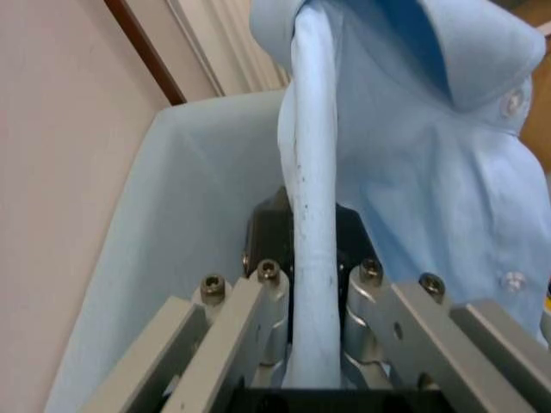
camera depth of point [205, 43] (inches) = 46.0
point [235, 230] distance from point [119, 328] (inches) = 18.7
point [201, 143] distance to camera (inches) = 31.4
